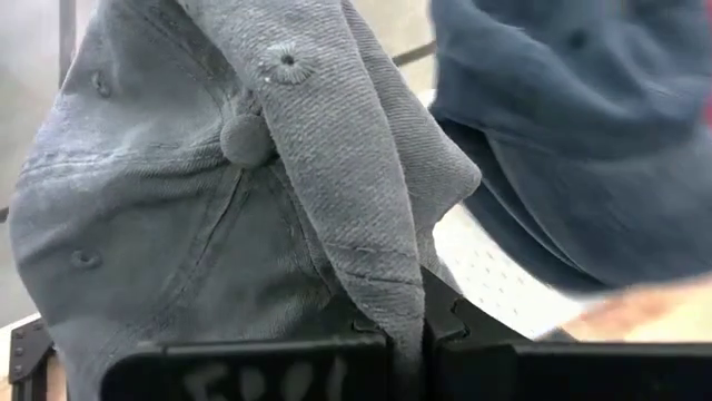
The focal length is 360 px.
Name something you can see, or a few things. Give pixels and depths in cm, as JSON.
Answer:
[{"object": "top button", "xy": [246, 140], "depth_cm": 9.2}]

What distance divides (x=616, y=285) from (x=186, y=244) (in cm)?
27.3

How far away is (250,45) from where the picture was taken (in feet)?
0.249

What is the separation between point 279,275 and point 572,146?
19.5 cm

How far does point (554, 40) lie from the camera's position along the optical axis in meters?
0.216

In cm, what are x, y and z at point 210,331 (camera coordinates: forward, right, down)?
(10.8, -4.5, 3.8)

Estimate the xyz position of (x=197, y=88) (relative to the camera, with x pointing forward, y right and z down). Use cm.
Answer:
(10.4, -4.7, -3.4)

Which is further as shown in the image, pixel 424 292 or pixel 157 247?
pixel 157 247

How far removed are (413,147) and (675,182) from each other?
207mm

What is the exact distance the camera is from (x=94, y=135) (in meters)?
0.111

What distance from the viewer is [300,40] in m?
0.076

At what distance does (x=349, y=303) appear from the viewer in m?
0.071

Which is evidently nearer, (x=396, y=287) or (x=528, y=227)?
(x=396, y=287)

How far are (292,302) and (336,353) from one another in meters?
0.070

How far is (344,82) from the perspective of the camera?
75mm

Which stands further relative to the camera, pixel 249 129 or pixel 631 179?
pixel 631 179

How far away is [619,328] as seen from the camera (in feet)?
1.344

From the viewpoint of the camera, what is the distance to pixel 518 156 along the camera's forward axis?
0.757 feet
